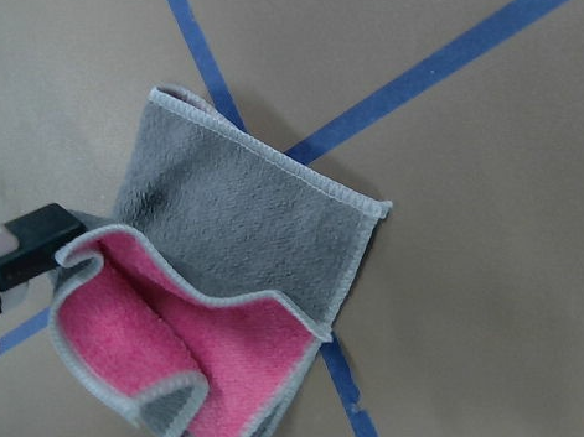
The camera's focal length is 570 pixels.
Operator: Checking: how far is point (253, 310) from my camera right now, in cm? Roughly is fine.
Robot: 23 centimeters
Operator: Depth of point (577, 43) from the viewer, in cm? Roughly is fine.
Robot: 19 centimeters
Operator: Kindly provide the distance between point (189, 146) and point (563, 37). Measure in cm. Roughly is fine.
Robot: 15 centimeters
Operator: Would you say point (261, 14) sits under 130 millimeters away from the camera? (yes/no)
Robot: no
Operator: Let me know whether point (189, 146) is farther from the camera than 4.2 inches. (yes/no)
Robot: yes
